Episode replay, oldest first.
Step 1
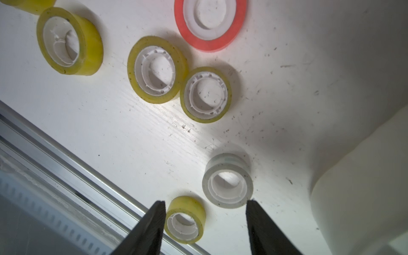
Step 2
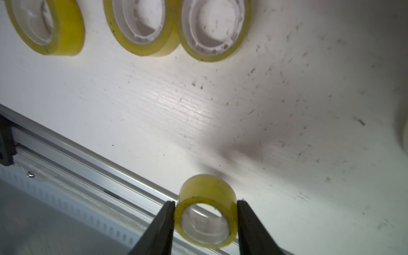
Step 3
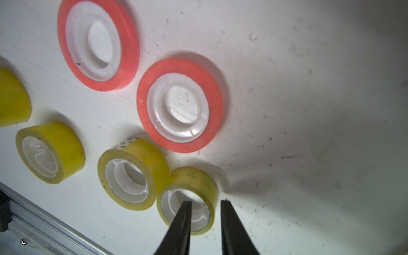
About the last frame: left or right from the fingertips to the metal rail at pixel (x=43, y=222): Left
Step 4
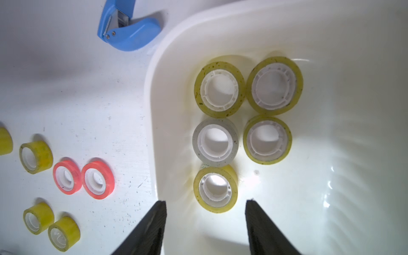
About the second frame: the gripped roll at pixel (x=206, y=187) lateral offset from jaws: Right 0.1 cm
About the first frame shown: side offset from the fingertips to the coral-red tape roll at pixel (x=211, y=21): Right 0.4 cm
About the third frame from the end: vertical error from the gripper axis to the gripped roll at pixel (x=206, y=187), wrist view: Up 1.8 cm
